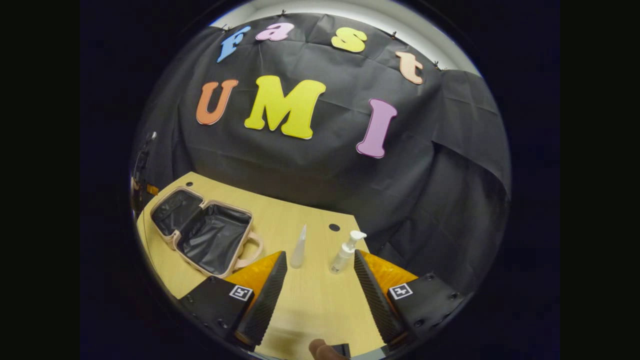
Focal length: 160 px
Q1. How much distance separates the camera from the point at [251, 167]? Answer in centimetres.
A1. 77.3 cm

Q2. Estimate the distance between the camera and the point at [224, 150]. Answer in centimetres.
A2. 74.2 cm

Q3. Does the point at [377, 299] appear deeper in the image than the point at [349, 294]? (yes/no)
A3. no

